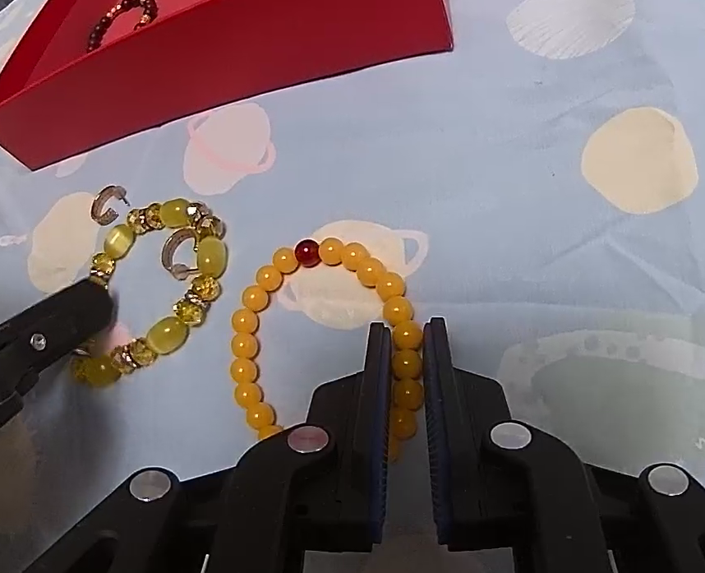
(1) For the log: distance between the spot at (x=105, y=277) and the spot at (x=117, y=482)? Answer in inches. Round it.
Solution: about 3 in
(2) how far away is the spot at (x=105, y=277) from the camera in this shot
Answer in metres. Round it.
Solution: about 0.18 m
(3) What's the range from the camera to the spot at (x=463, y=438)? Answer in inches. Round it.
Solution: about 3 in
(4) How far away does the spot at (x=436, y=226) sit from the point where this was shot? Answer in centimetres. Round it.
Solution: about 14 cm
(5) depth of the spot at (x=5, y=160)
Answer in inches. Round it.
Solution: about 11 in
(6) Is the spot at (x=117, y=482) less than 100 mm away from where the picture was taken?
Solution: nope
